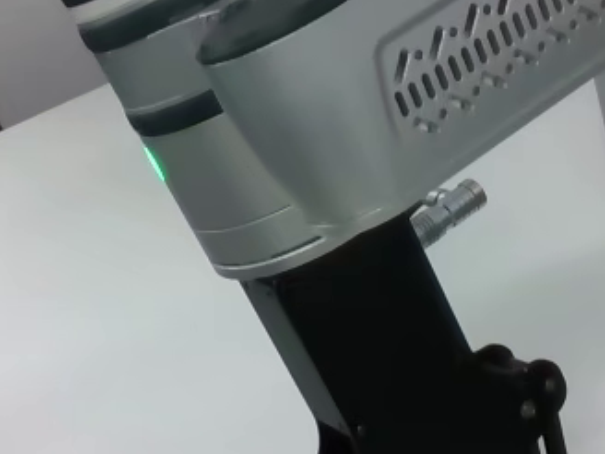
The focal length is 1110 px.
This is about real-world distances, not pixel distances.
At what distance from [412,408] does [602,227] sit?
25.1cm

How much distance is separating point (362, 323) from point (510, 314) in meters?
0.224

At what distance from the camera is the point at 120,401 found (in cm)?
50.9

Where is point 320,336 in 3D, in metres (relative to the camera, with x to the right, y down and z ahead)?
(0.004, 0.025, 0.255)

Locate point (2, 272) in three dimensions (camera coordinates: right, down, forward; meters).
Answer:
(-0.170, 0.026, 0.633)

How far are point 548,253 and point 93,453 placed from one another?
8.60 inches

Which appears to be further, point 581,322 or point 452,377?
point 581,322

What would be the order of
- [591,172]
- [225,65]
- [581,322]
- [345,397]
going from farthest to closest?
[591,172]
[581,322]
[345,397]
[225,65]

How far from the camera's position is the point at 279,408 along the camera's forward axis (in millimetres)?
472

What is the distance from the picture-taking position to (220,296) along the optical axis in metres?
0.548

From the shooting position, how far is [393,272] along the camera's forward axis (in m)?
0.257

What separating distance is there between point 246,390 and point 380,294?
9.42 inches

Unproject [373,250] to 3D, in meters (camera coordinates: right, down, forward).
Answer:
(0.016, 0.005, 0.253)

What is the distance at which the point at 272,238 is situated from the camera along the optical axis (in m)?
0.239

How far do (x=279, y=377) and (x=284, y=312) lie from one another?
24.0 centimetres

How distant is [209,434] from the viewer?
0.473 m

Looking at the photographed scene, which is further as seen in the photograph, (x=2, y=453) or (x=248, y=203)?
(x=2, y=453)

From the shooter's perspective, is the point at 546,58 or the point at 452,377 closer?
the point at 546,58

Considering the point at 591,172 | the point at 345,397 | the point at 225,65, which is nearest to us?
the point at 225,65

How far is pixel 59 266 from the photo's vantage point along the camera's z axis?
0.617 m

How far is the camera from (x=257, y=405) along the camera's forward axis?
1.565 feet

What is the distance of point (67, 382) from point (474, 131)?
349 millimetres

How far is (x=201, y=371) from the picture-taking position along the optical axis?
0.507 metres
